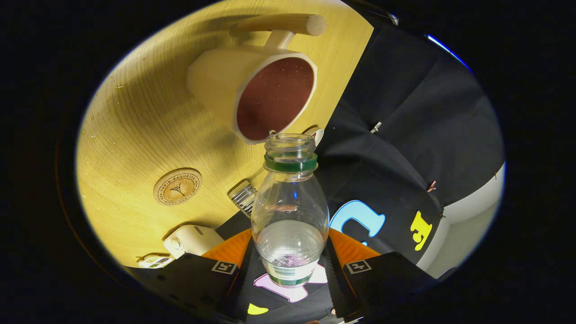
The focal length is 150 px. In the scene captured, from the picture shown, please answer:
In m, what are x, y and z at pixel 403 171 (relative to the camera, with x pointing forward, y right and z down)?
(0.802, 0.770, 0.028)

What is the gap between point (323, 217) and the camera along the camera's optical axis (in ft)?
0.316

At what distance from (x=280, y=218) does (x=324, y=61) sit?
35.0 centimetres

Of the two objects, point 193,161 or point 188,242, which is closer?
point 193,161

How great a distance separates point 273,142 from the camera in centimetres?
8.5

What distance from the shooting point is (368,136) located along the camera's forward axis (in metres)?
0.856

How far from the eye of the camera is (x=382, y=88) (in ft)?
2.236

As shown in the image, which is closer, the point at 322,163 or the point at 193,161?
the point at 193,161

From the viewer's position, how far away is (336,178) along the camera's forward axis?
72.0 centimetres

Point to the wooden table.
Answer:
(134, 134)

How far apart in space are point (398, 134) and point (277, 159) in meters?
1.047

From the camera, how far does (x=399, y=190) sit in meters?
0.739

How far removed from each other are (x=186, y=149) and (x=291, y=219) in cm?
17.4

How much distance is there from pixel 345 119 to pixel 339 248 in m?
0.954

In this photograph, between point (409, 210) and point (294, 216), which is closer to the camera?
point (294, 216)

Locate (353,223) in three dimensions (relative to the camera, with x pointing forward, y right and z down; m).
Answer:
(0.614, 0.299, 0.303)

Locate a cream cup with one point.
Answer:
(256,85)

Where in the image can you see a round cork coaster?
[177, 186]

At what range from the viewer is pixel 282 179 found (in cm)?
9.0

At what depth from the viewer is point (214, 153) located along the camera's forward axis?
8.86 inches

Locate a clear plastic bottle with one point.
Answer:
(290, 211)
